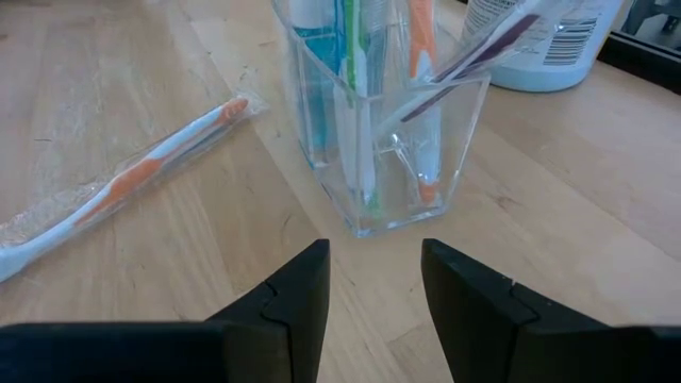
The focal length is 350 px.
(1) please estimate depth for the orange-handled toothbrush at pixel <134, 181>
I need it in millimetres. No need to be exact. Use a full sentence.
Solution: Relative to the camera, the orange-handled toothbrush at pixel <134, 181> sits at a depth of 193 millimeters.
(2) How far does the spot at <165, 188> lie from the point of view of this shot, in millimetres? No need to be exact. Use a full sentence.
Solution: The spot at <165, 188> is at a depth of 200 millimeters.
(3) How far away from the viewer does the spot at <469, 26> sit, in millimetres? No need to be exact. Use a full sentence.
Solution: The estimated depth of the spot at <469, 26> from the camera is 272 millimeters.
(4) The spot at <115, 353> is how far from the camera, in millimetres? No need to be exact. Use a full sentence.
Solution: The z-distance from the camera to the spot at <115, 353> is 36 millimeters.
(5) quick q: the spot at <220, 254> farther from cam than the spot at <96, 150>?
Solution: No
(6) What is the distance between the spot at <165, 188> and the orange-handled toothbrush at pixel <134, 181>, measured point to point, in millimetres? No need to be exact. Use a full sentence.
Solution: A straight line from the spot at <165, 188> to the orange-handled toothbrush at pixel <134, 181> would be 16 millimeters long.
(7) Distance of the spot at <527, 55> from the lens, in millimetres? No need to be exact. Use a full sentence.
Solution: Looking through the camera, the spot at <527, 55> is about 246 millimeters away.
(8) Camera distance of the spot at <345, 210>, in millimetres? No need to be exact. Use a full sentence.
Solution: The range from the camera to the spot at <345, 210> is 183 millimeters.
